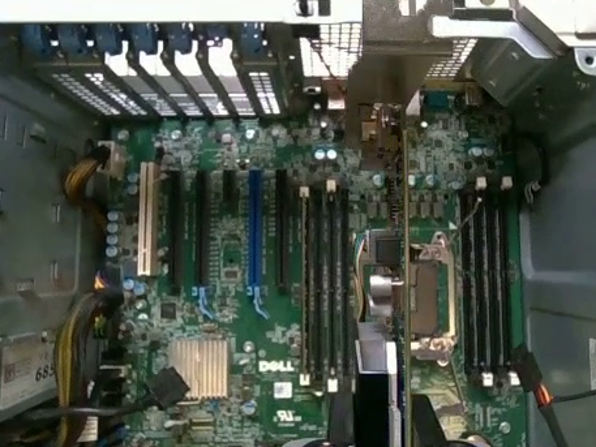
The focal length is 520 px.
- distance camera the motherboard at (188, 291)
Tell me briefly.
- The camera is separated from the motherboard at (188, 291) by 40.2 centimeters.
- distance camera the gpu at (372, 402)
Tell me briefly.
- The camera is separated from the gpu at (372, 402) by 12.0 centimeters.
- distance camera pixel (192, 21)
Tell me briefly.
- The camera is separated from pixel (192, 21) by 26.5 centimeters.
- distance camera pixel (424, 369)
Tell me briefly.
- The camera is separated from pixel (424, 369) by 38.5 centimeters.
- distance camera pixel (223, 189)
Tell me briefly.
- The camera is separated from pixel (223, 189) by 40.5 centimeters.
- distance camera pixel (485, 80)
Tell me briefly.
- The camera is separated from pixel (485, 80) by 34.1 centimeters.
